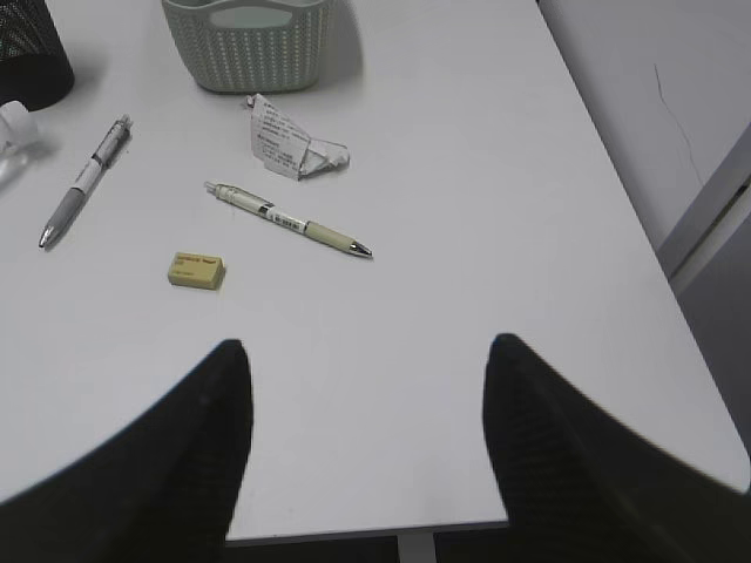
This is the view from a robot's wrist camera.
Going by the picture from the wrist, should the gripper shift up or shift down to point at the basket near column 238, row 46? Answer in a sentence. To point straight at the basket near column 238, row 46, the robot's hand shifts in its camera picture up.
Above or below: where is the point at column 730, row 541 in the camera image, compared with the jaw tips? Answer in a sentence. In the camera image, the point at column 730, row 541 is below the jaw tips.
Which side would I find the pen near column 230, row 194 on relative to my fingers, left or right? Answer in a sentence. The pen near column 230, row 194 lies to the gripper's left.
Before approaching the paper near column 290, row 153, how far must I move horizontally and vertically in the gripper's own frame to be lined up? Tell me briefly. Shift 6 cm to the left and 4 cm down.
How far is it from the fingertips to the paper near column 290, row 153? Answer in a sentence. Measured at the fingertips, my distance to the paper near column 290, row 153 is 36 cm.
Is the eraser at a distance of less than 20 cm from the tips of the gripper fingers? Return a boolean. False
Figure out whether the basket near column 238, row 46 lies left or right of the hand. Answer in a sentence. The basket near column 238, row 46 lies to the gripper's left.
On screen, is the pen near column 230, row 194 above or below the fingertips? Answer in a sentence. In the 2D image, the pen near column 230, row 194 is above the fingertips.
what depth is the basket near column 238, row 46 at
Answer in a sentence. From where the picture was taken, the basket near column 238, row 46 is about 48 cm away.
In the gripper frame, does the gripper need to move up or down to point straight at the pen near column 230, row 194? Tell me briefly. Shift down.
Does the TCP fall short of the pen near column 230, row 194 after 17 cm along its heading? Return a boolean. True
